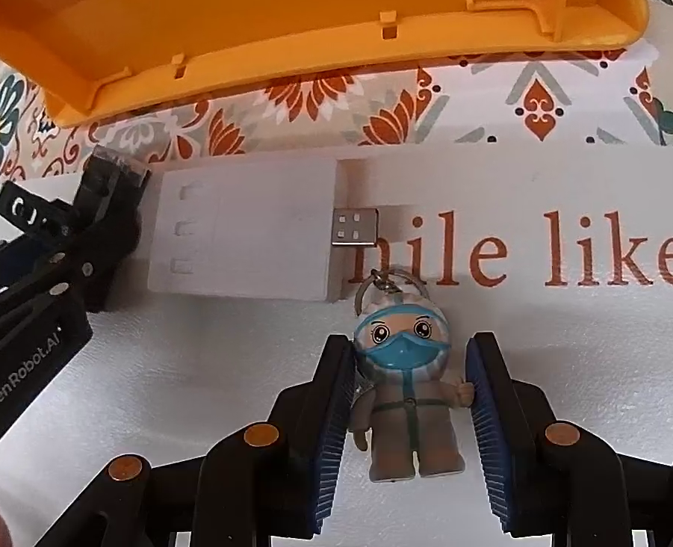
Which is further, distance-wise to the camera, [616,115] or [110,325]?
[110,325]

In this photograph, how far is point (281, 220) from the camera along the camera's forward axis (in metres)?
0.154

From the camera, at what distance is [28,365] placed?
11.7cm

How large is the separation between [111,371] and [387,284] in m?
0.133

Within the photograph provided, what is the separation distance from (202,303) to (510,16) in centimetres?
15.9

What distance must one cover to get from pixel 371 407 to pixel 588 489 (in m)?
0.058

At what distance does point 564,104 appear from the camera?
0.473 feet

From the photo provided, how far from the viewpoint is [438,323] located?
0.111 m

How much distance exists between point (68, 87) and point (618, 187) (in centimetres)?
24.1

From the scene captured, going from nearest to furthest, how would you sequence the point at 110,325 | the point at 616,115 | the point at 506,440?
the point at 506,440
the point at 616,115
the point at 110,325

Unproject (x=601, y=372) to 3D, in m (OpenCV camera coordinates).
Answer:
(0.083, 0.034, 0.128)

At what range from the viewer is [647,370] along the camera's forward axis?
0.123m

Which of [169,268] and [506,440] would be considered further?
[169,268]

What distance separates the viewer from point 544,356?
135 mm

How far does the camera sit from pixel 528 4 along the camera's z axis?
0.435ft

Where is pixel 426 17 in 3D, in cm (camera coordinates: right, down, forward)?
(3.1, -9.4, 14.8)

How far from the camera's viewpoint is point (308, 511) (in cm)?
7.0

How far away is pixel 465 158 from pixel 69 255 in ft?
0.500

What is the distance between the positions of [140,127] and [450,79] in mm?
149

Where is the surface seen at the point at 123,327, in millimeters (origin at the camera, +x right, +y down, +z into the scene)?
(-96, 25, 190)

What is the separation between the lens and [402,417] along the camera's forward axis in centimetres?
10.4

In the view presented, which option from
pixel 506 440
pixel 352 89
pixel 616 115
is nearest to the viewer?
pixel 506 440

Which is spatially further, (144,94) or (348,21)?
(144,94)
